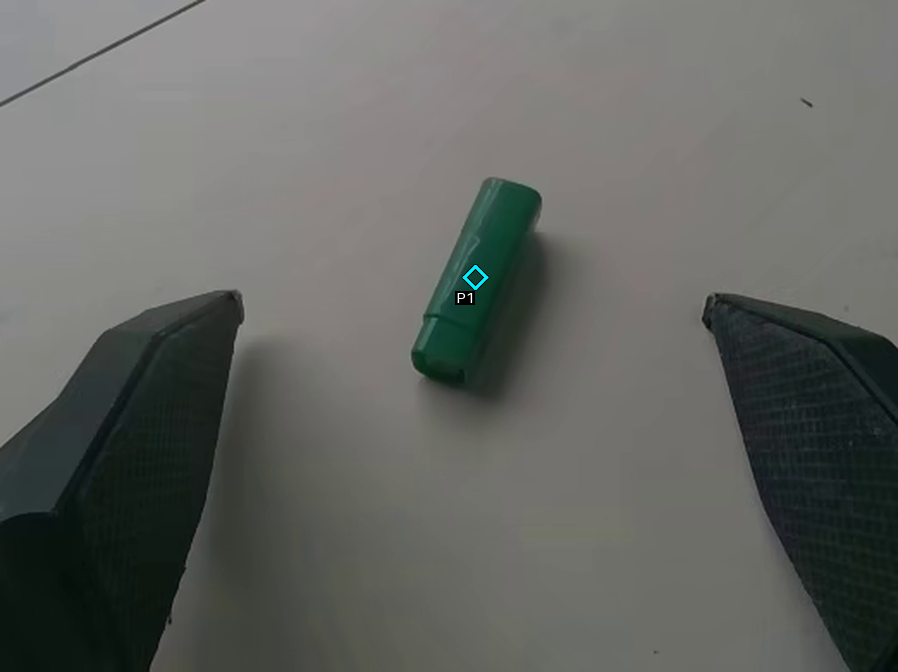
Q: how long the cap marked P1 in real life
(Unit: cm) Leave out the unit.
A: 3.3
